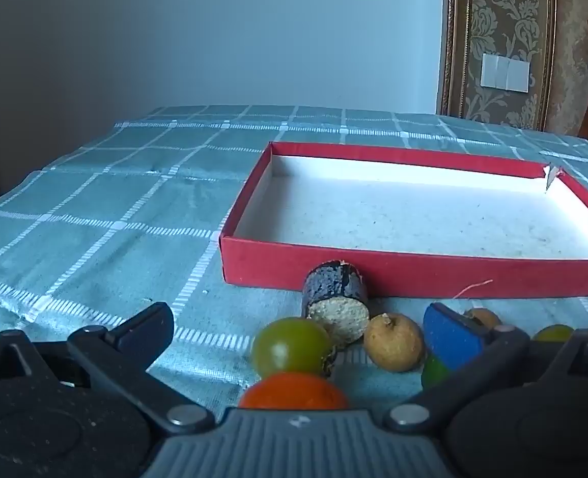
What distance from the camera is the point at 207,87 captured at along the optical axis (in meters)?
0.841

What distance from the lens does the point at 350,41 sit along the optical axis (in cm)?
82.3

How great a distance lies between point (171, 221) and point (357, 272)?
0.173 meters

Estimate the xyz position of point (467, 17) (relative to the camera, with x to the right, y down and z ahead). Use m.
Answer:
(0.426, -0.537, 0.743)

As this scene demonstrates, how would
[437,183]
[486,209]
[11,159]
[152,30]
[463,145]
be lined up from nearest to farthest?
[486,209]
[437,183]
[463,145]
[152,30]
[11,159]

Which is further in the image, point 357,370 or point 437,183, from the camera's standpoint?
point 437,183

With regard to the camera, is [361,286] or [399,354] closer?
[399,354]

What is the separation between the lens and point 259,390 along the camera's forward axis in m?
0.127

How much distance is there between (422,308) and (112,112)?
88.5cm

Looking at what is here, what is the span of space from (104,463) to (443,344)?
10.2 centimetres

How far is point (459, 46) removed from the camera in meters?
0.779

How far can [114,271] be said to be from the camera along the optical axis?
0.238 m

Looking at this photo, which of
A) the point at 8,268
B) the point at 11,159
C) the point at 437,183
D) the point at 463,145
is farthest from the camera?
the point at 11,159

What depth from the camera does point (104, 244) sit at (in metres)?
0.267

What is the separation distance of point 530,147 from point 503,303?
1.490ft

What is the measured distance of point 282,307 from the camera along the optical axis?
21.4 centimetres

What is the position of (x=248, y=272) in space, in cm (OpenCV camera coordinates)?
(-2.7, 1.9, 22.0)

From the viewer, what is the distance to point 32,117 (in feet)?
2.569

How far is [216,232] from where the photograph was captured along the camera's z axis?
28.9cm

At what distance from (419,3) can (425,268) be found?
34.33 inches

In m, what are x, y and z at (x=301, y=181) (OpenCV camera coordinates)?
(0.007, -0.055, 0.364)

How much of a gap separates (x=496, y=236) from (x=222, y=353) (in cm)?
23.3
